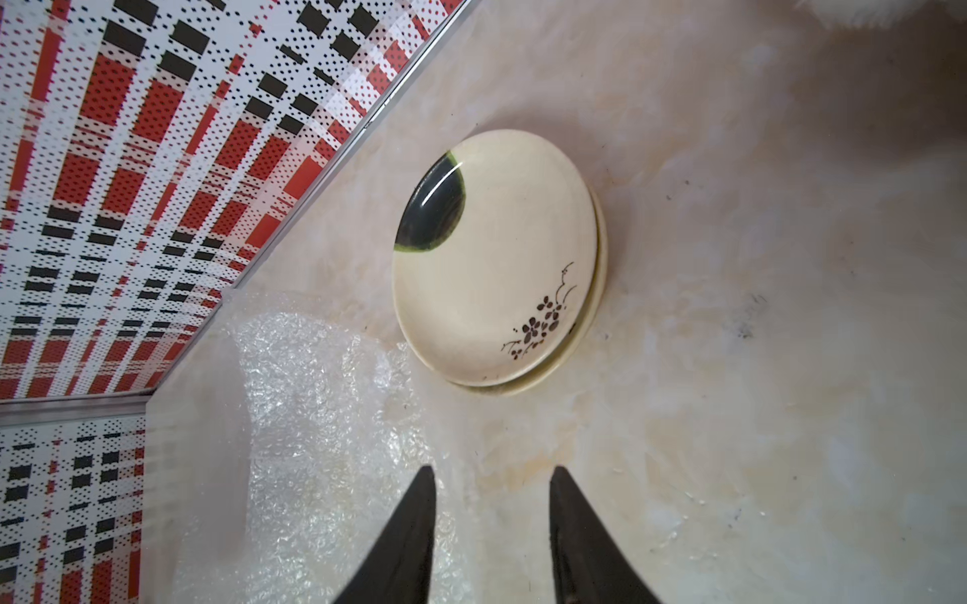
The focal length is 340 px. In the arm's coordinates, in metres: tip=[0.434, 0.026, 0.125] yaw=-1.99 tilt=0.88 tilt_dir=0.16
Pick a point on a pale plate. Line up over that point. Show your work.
Pale plate: at (532, 378)
Where the gripper would land: (601, 439)
Error right in the picture ≈ -0.034 m
Error up in the picture ≈ 0.031 m
Picture right, in the arm's axes = (cos(yaw), sin(yaw)) = (cos(-1.99), sin(-1.99)) = (-0.407, -0.913)
Picture up, in the arm's axes = (-sin(yaw), cos(yaw)) = (0.913, -0.407)
Move = error right × picture right + error up × picture up = -0.034 × (-0.407, -0.913) + 0.031 × (0.913, -0.407) = (0.042, 0.018) m
Target = tip + move = (0.434, 0.026) + (0.042, 0.018) = (0.476, 0.044) m
Distance to move = √(0.042² + 0.018²) = 0.046 m
Lined up before the move (within 0.02 m)? 0.046 ≥ 0.02, so no
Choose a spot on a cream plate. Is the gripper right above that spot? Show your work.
Cream plate: at (495, 254)
Where the gripper would land: (601, 439)
Error right in the picture ≈ -0.062 m
Error up in the picture ≈ 0.109 m
Picture right, in the arm's axes = (cos(yaw), sin(yaw)) = (cos(-1.99), sin(-1.99)) = (-0.407, -0.913)
Picture up, in the arm's axes = (-sin(yaw), cos(yaw)) = (0.913, -0.407)
Move = error right × picture right + error up × picture up = -0.062 × (-0.407, -0.913) + 0.109 × (0.913, -0.407) = (0.125, 0.012) m
Target = tip + move = (0.434, 0.026) + (0.125, 0.012) = (0.559, 0.038) m
Distance to move = √(0.125² + 0.012²) = 0.126 m
Lined up (within 0.02 m)? 0.126 ≥ 0.02, so no
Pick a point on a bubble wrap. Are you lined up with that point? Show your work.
Bubble wrap: at (340, 449)
Where the gripper would land: (601, 439)
Error right in the picture ≈ -0.233 m
Error up in the picture ≈ -0.028 m
Picture right, in the arm's axes = (cos(yaw), sin(yaw)) = (cos(-1.99), sin(-1.99)) = (-0.407, -0.913)
Picture up, in the arm's axes = (-sin(yaw), cos(yaw)) = (0.913, -0.407)
Move = error right × picture right + error up × picture up = -0.233 × (-0.407, -0.913) + (-0.028) × (0.913, -0.407) = (0.069, 0.224) m
Target = tip + move = (0.434, 0.026) + (0.069, 0.224) = (0.503, 0.250) m
Distance to move = √(0.069² + 0.224²) = 0.234 m
Lined up (within 0.02 m)? 0.234 ≥ 0.02, so no
